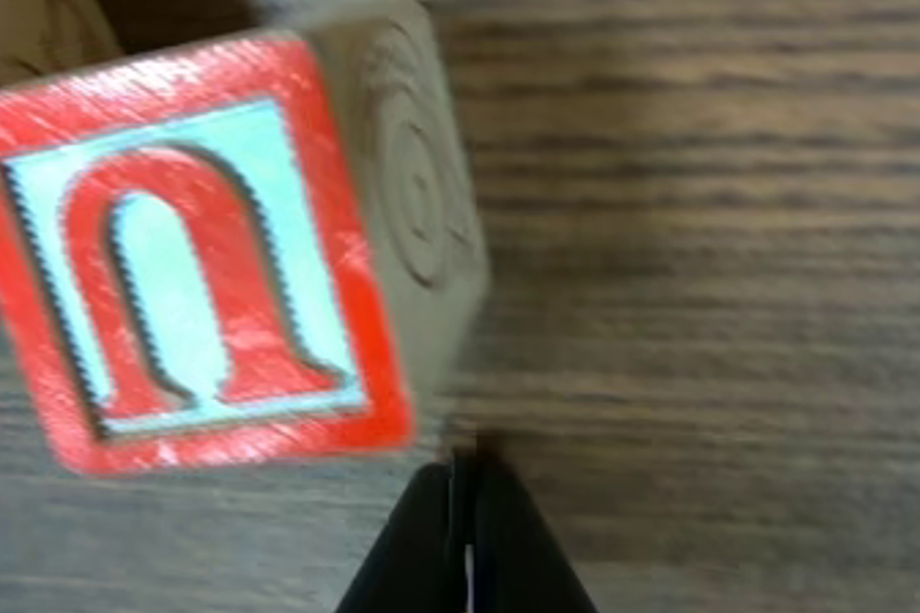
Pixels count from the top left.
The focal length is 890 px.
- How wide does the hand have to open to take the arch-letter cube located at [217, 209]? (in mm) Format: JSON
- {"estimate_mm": 40}
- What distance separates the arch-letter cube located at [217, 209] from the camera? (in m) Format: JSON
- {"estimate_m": 0.061}
